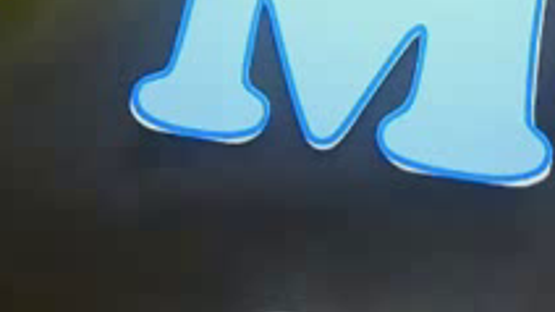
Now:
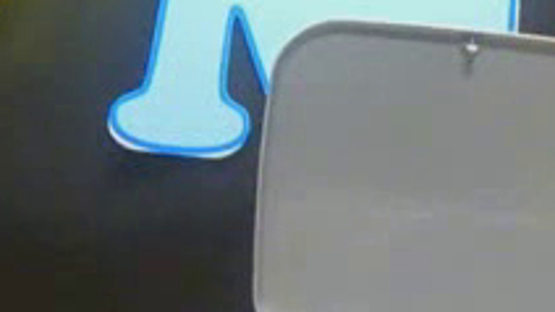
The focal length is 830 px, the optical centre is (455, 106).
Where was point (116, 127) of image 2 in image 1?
[137, 107]
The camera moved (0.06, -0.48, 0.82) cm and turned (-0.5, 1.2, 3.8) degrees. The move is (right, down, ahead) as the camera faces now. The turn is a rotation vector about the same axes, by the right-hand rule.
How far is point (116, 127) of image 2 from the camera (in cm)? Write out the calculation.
In image 1: (137, 107)
Lens distortion: too large to triangulate
Depth ~ 63.6 cm
